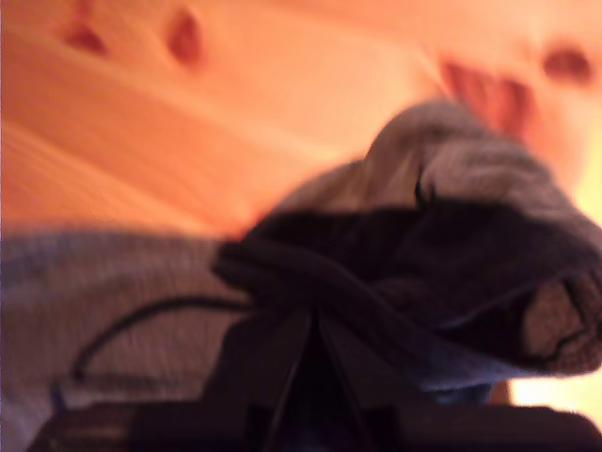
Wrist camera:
The spot at pixel (464, 15) appears at a camera distance of 0.156 meters.
Looking through the camera, the spot at pixel (403, 238) is about 0.141 meters away.
In this photo, of the spot at pixel (534, 142) and the spot at pixel (105, 169), the one closer to the camera is the spot at pixel (534, 142).
Seen from the camera, the spot at pixel (143, 339) lies at a depth of 0.161 meters.
